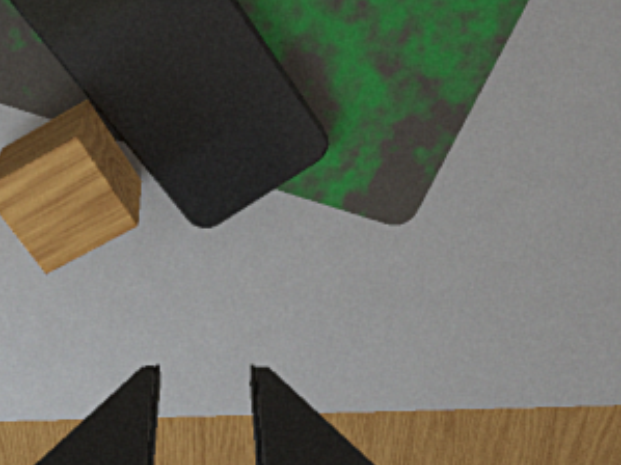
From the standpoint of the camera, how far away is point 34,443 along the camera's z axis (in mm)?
1196

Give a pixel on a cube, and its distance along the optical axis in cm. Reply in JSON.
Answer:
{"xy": [65, 187], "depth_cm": 29.4}

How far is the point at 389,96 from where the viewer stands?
34.7 cm

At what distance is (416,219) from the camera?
0.379 metres

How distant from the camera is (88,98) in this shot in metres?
0.324

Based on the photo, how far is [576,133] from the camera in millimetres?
371

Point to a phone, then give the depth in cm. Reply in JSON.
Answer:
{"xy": [156, 40], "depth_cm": 30.9}

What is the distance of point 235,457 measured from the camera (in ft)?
4.165

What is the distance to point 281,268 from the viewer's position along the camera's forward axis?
0.380 meters

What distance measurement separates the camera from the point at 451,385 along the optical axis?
1.411 feet
